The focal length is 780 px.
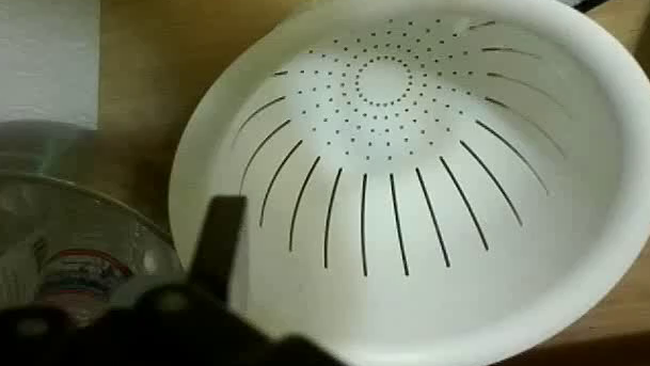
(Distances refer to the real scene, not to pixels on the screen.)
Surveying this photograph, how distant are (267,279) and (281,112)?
118mm

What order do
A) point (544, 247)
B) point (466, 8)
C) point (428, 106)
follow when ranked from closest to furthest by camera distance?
point (466, 8), point (544, 247), point (428, 106)

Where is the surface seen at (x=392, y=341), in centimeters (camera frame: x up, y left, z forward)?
(-10.3, -4.3, 51.6)

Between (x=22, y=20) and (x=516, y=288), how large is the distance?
0.370m

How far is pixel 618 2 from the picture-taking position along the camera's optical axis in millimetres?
530

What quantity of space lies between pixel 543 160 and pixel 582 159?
3.6 centimetres

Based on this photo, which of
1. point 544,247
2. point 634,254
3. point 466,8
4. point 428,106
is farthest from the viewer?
point 428,106

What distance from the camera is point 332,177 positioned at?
0.569 meters

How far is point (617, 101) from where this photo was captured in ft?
1.410

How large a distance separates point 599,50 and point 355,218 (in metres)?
0.218

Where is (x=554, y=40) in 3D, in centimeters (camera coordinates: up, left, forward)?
(7.5, -12.0, 41.1)

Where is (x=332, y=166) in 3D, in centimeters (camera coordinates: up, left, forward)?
(1.2, -0.5, 57.0)

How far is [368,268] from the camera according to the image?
1.785 ft

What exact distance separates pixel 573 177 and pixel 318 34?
0.215 m

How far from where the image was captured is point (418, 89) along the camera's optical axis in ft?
1.807

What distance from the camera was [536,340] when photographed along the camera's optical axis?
0.511 metres

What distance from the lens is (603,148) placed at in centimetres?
46.5

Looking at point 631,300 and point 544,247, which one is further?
point 631,300

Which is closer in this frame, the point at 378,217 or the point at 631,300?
the point at 378,217

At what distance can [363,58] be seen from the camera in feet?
1.757

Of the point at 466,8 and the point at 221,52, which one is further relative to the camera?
the point at 221,52

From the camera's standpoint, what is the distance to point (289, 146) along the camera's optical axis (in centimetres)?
55.0

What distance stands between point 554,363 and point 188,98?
0.416 meters
